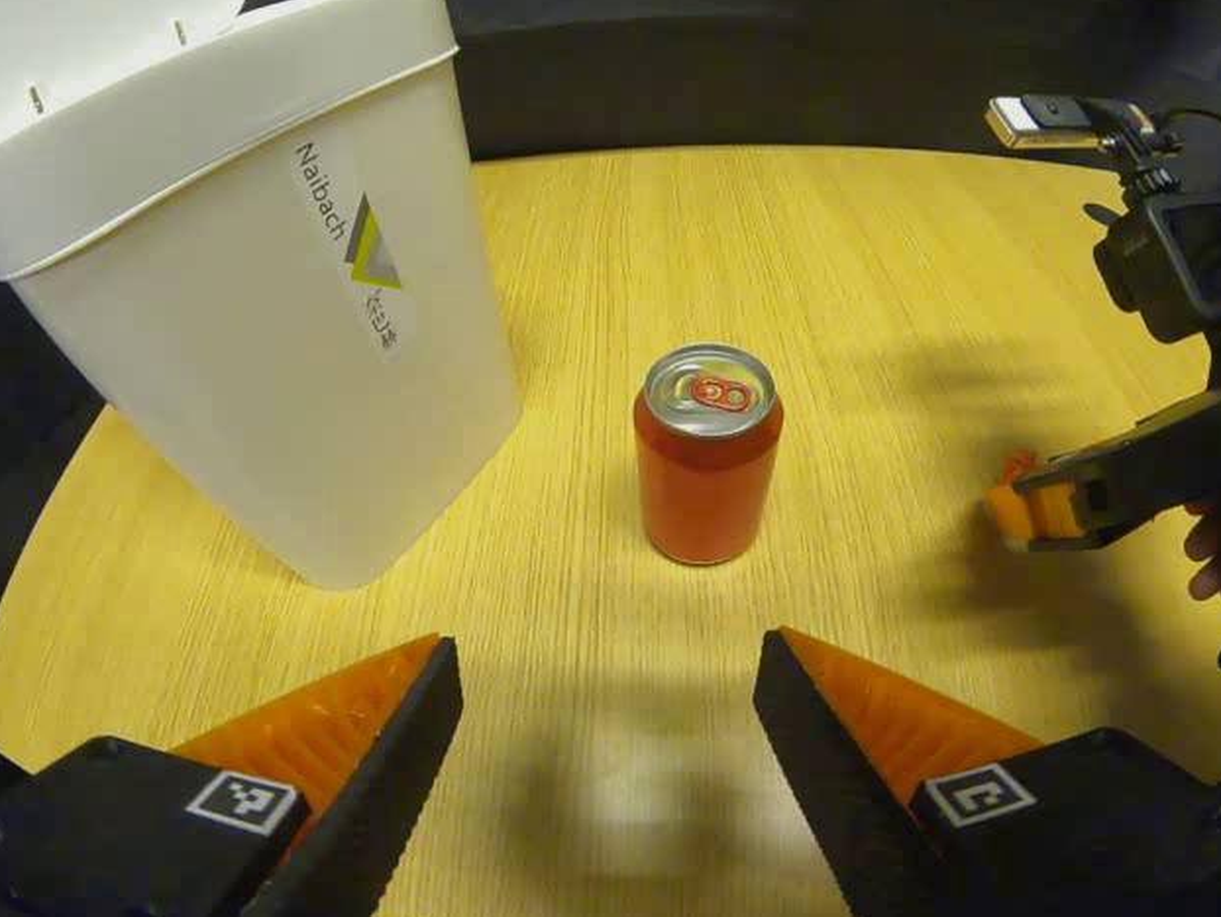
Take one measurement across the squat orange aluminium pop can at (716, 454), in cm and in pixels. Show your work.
Actual span ≈ 5.2 cm
Edges: (638, 454), (774, 454)
Apparent span = 774 - 638 = 136 px
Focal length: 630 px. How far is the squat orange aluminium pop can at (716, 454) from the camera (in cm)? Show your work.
Depth = focal length · actual span / apparent span = 630 · 5.2 / 136 = 24.1 cm
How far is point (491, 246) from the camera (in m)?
0.517
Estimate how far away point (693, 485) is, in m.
0.239
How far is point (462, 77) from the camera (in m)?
0.508
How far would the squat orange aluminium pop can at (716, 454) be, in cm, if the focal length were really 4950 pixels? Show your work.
Depth = focal length · actual span / apparent span = 4950 · 5.2 / 136 = 189.3 cm
